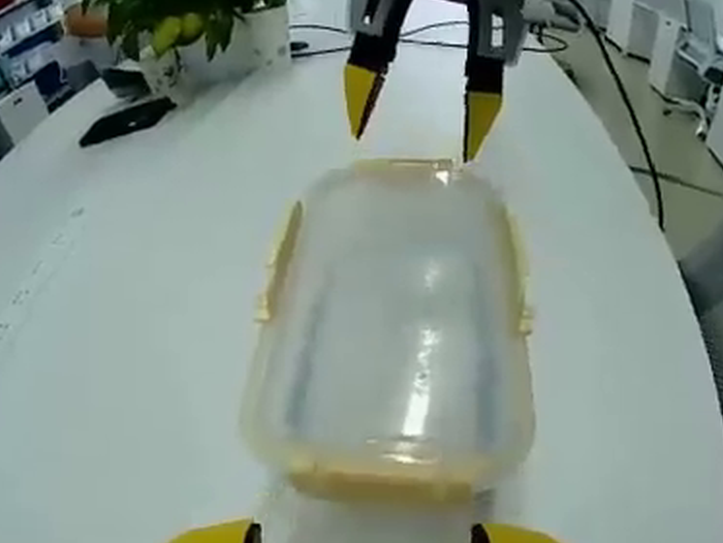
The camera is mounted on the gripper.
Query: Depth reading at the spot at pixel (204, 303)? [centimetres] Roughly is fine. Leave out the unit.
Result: 28
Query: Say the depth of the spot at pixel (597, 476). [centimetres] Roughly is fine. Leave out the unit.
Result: 17
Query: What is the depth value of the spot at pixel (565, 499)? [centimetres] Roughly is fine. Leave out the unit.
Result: 17
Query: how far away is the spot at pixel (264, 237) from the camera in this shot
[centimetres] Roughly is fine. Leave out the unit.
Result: 32
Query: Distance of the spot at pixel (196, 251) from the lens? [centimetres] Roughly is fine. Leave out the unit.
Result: 32
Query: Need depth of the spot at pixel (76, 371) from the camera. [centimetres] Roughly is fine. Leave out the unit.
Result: 24
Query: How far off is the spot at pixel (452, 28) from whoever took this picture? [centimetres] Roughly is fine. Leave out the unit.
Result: 78
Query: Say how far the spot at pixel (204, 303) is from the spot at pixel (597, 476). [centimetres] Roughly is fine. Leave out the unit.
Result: 27
